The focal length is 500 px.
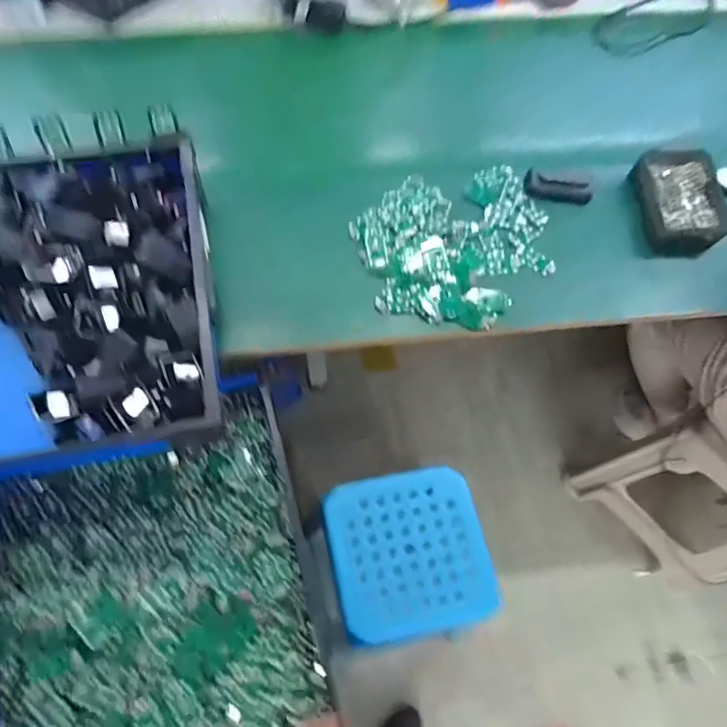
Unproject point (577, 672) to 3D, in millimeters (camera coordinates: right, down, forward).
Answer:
(551, 801, 1252)

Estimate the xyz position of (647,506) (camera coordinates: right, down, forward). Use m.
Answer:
(0.732, 0.378, 1.304)

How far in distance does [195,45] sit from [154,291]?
0.585 metres

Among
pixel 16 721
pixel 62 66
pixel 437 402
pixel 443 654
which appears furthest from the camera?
pixel 437 402

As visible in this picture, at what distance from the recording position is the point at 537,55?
1.257 m

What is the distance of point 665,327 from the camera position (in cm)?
106.3

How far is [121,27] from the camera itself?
0.989 m

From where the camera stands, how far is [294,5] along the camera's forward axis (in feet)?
3.240

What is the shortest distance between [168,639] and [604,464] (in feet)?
3.487

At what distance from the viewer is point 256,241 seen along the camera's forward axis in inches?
42.77

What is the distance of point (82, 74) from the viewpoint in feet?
3.092

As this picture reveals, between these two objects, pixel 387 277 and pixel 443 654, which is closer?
pixel 387 277

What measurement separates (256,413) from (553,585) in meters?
0.999

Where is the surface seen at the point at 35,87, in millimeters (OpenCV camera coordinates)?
(-586, -485, 924)

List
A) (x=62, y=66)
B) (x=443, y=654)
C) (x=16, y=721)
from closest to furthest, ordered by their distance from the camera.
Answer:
(x=16, y=721), (x=62, y=66), (x=443, y=654)

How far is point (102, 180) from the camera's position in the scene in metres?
0.740

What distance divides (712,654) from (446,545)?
0.959 m

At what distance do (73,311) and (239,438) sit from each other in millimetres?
283

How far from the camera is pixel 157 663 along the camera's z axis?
0.629m

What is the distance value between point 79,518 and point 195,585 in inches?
7.89

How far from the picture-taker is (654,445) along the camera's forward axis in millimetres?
1116

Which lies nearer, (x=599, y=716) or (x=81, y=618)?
(x=81, y=618)

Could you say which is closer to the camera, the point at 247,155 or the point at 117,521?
the point at 117,521
